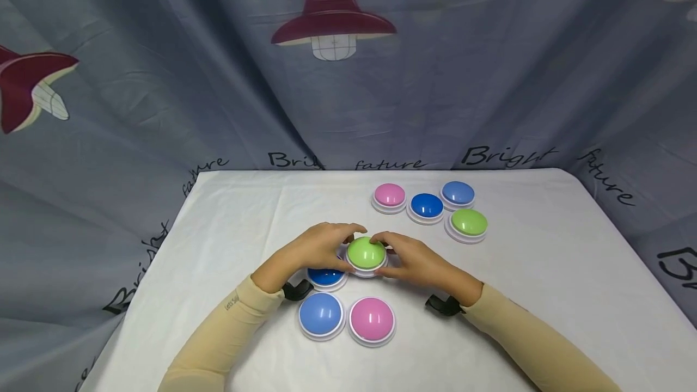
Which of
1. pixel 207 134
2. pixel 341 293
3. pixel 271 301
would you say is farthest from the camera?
pixel 207 134

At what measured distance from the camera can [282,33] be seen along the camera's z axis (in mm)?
420

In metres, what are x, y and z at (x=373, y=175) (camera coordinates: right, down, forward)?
(0.090, -0.064, 0.705)

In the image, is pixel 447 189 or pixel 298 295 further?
pixel 447 189

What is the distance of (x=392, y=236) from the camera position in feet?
1.504

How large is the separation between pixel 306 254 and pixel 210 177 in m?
0.461

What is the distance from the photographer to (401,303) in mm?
477

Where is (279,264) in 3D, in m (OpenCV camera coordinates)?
(-0.098, 0.122, 0.412)

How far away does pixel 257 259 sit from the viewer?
1.843ft

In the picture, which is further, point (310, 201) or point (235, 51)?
point (310, 201)

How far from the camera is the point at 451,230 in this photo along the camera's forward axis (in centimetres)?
56.4

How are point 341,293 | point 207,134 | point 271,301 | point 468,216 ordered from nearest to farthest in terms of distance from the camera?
point 271,301 → point 341,293 → point 468,216 → point 207,134

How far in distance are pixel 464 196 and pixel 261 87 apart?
1.690 feet

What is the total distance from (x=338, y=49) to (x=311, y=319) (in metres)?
0.527

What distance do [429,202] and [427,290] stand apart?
0.240 meters

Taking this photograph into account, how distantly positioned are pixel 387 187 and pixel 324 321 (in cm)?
35.6

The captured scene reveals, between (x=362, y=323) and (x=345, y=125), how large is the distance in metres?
0.447

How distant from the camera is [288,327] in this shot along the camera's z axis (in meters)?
0.465

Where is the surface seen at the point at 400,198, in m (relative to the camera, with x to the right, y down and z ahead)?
(0.145, 0.006, 0.623)

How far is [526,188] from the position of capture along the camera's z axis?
0.634 meters

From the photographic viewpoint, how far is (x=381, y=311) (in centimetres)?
46.3

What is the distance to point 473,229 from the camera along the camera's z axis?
55.5 cm

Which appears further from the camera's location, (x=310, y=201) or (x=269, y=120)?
(x=310, y=201)
